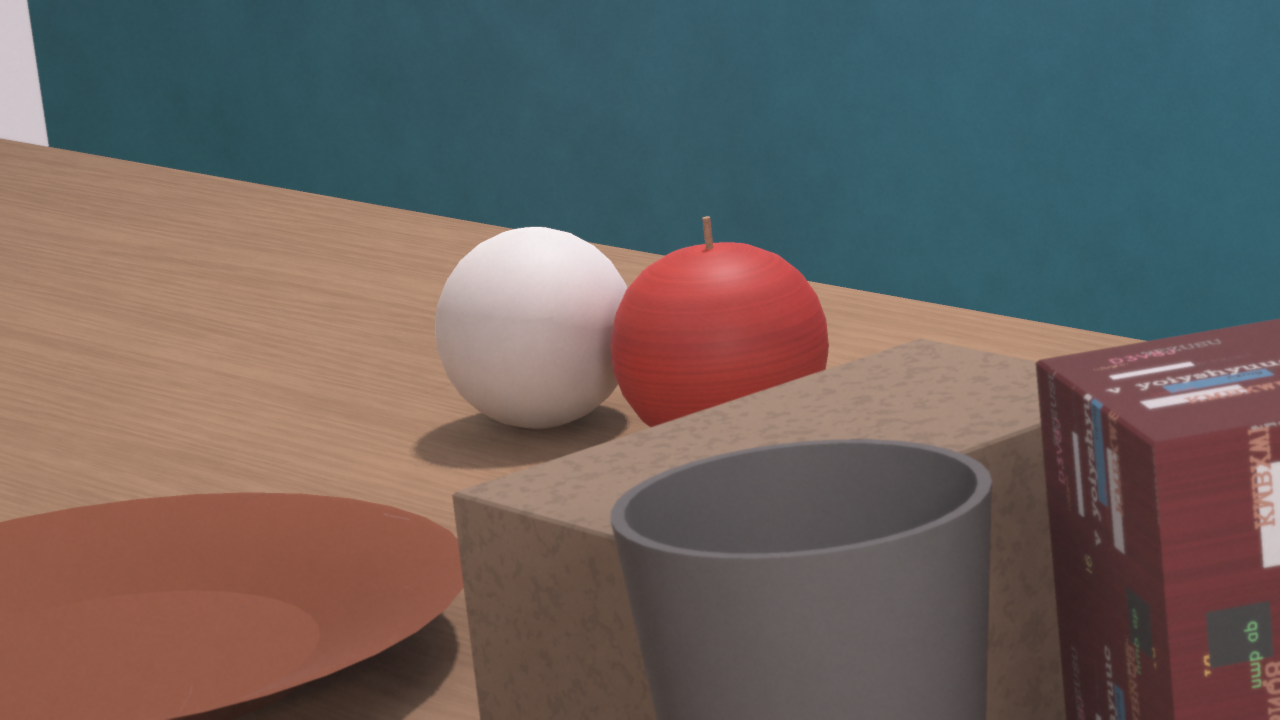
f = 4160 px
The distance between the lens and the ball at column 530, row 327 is 135 centimeters.
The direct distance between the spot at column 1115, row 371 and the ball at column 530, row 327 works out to 47 centimeters.
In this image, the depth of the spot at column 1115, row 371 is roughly 90 centimeters.
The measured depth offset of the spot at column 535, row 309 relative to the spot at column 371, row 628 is 18 centimeters.
